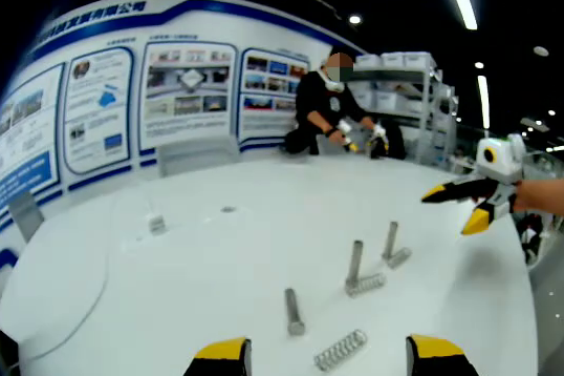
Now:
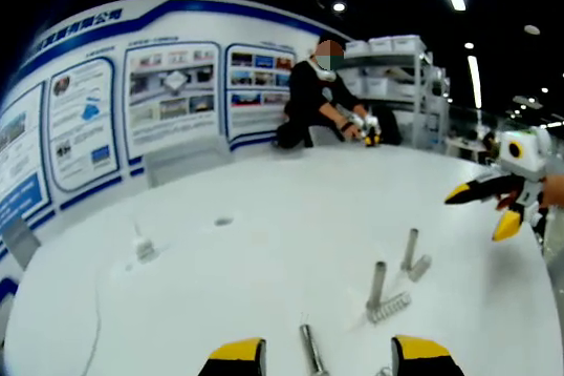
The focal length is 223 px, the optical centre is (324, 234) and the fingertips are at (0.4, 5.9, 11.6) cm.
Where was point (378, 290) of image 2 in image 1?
[356, 267]
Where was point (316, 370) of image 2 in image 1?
[293, 321]
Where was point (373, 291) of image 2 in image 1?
[351, 268]
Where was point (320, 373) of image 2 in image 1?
[296, 323]
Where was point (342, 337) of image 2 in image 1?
[321, 304]
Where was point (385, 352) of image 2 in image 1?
[357, 319]
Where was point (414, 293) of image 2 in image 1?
[391, 277]
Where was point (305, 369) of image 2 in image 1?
[285, 321]
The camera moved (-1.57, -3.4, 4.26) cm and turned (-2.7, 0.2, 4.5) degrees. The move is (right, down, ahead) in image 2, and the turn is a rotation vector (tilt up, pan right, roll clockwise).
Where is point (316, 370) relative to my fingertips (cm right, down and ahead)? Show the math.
Match in image 1: (293, 321)
Lens distortion: too large to triangulate
Estimated depth ~ 16.0 cm
Right of the camera ~ -0.7 cm
Down from the camera ~ 11.2 cm
Offset = (right, down, depth) - fingertips = (-0.7, 11.2, 16.0) - (0.4, 5.9, 11.6) = (-1.1, 5.3, 4.4) cm
Between the fingers? no
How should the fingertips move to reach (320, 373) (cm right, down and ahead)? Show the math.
Match in image 1: (296, 323)
Lens distortion: too large to triangulate
Estimated depth ~ 15.3 cm
Right of the camera ~ -0.3 cm
Down from the camera ~ 11.0 cm
Offset = (right, down, depth) - fingertips = (-0.3, 11.0, 15.3) - (0.4, 5.9, 11.6) = (-0.7, 5.1, 3.7) cm
Between the fingers? no
